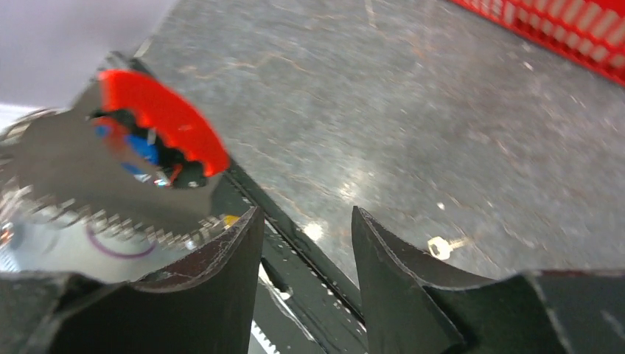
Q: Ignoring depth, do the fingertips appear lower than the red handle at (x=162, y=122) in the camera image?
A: Yes.
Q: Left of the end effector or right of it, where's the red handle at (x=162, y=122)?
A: Left.
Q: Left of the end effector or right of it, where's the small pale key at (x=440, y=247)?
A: Right.
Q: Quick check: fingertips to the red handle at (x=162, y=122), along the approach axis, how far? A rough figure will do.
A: ~7 centimeters.
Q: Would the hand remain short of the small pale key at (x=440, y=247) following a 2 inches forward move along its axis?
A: Yes.
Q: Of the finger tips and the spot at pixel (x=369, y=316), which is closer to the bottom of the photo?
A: The spot at pixel (x=369, y=316).
